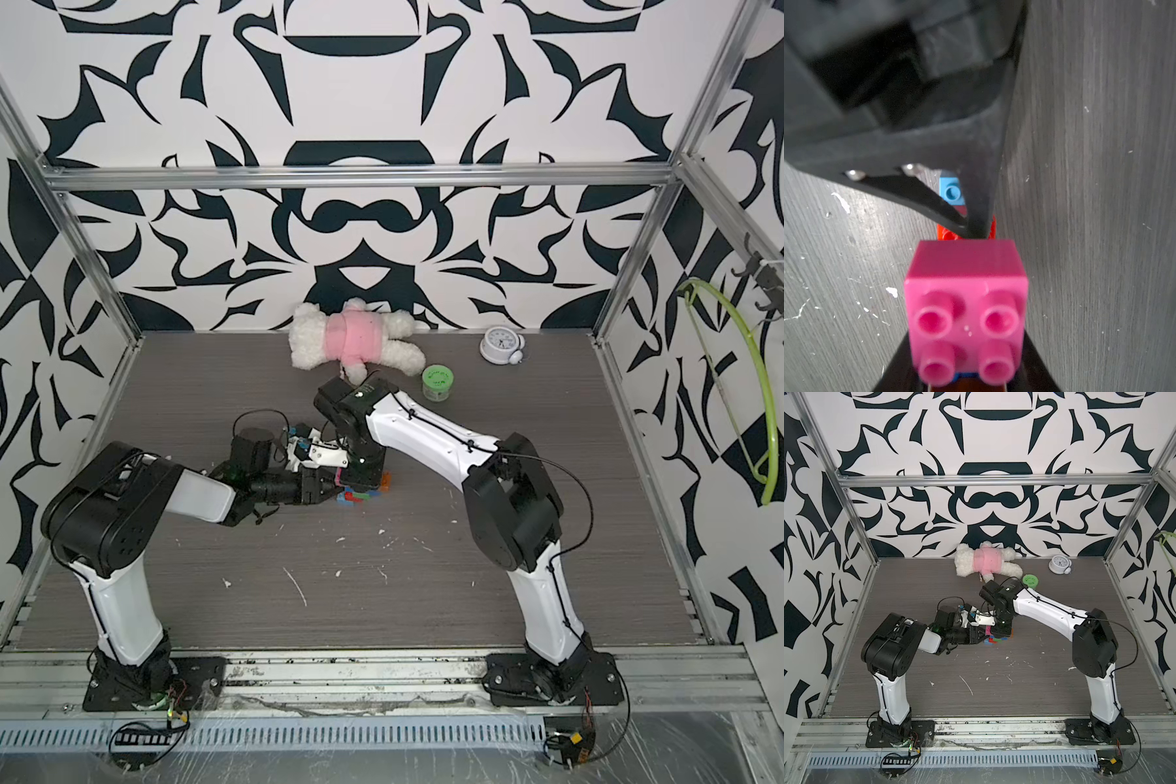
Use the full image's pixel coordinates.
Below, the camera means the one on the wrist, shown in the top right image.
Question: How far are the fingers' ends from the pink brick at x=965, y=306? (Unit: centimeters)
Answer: 4.4

